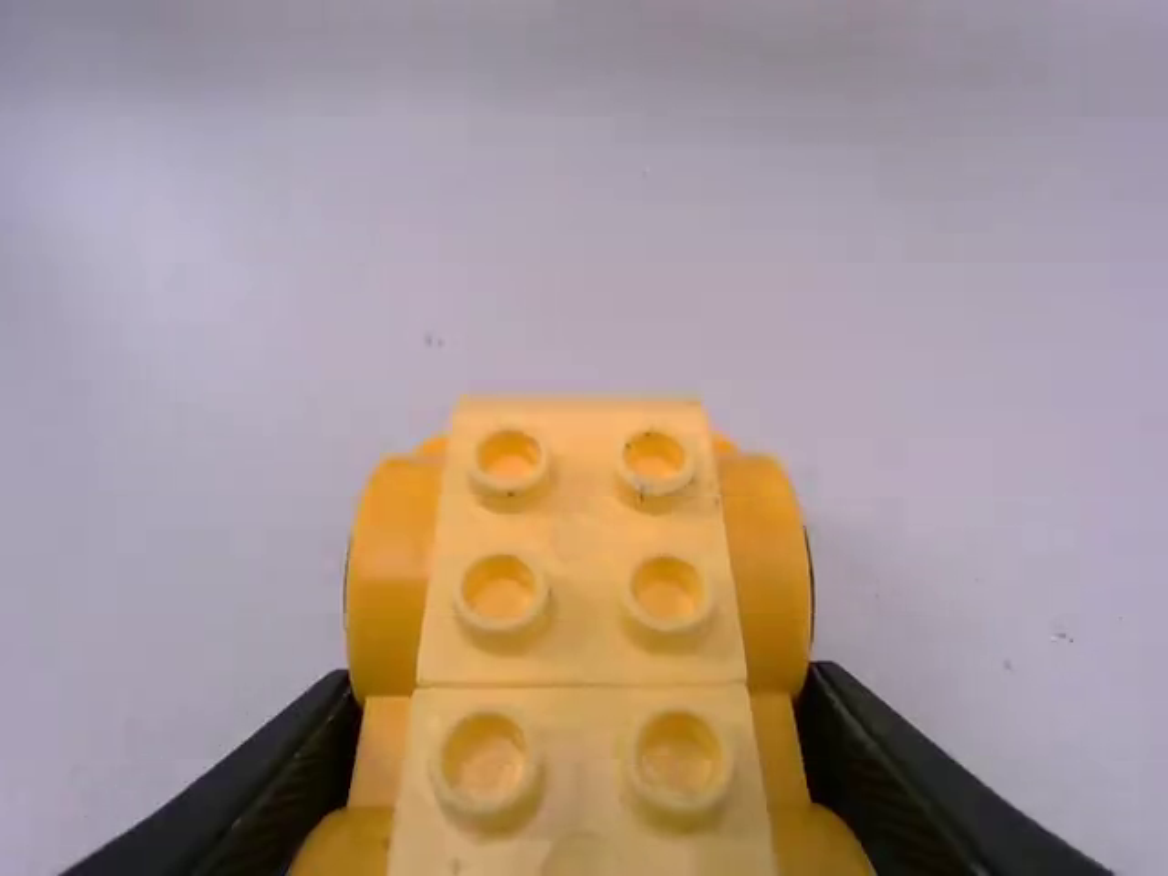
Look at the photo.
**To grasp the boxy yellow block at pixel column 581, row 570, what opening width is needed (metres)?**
Side to side, the width of the boxy yellow block at pixel column 581, row 570 is about 0.029 metres.

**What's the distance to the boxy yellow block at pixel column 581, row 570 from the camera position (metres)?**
The distance between the lens and the boxy yellow block at pixel column 581, row 570 is 0.070 metres.

